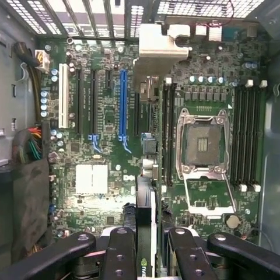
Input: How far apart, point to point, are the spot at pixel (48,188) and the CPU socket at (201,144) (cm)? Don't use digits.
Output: Twenty-three centimetres.
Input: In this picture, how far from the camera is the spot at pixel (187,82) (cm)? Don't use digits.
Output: Thirty-three centimetres.
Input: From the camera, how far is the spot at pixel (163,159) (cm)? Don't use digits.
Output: Thirty-three centimetres.
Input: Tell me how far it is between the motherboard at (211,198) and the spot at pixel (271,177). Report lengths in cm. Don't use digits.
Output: Nine centimetres.
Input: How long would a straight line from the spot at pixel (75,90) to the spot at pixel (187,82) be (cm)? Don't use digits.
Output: Sixteen centimetres.
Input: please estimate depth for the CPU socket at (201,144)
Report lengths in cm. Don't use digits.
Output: Thirty-three centimetres.
